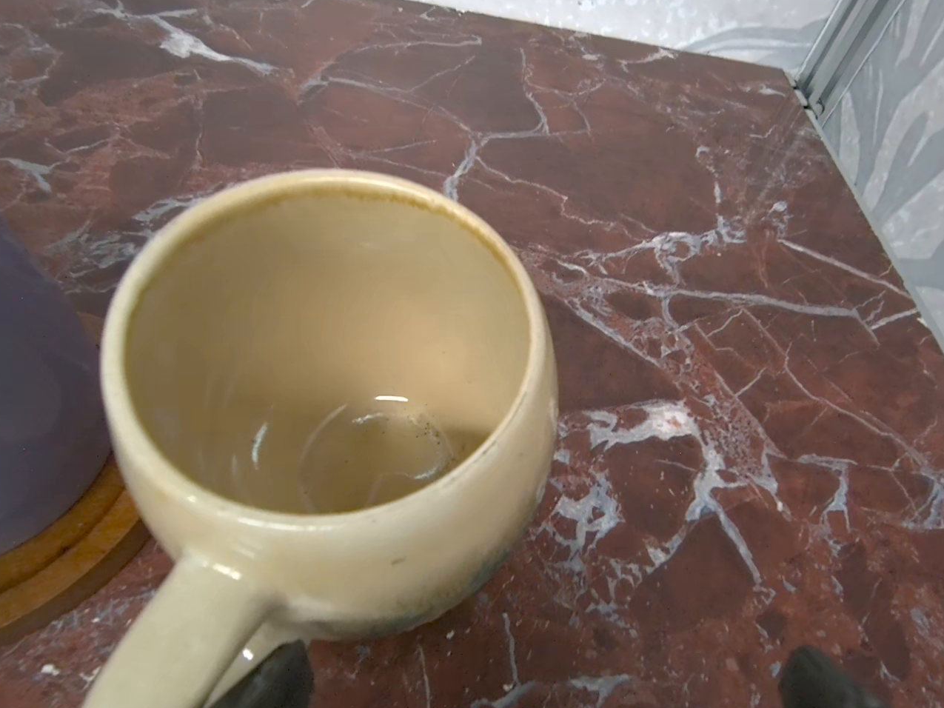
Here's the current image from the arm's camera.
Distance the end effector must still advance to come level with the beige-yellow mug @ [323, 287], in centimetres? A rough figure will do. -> 7
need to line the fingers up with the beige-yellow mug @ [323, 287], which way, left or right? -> left
